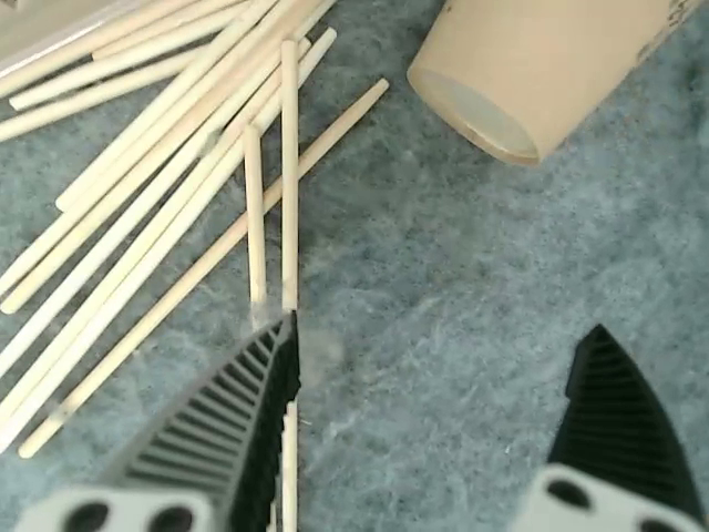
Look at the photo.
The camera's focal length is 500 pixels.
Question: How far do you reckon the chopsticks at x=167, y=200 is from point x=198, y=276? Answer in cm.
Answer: 2.7 cm

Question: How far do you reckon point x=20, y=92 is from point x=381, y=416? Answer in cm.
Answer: 16.5 cm

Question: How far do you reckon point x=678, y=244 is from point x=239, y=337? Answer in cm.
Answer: 15.4 cm

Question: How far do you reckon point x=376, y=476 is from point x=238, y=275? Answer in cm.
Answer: 8.8 cm

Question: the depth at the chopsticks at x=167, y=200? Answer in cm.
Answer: 16.7 cm

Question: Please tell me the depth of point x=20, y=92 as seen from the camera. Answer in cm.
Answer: 16.7 cm

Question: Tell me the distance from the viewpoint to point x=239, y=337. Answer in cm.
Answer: 17.5 cm

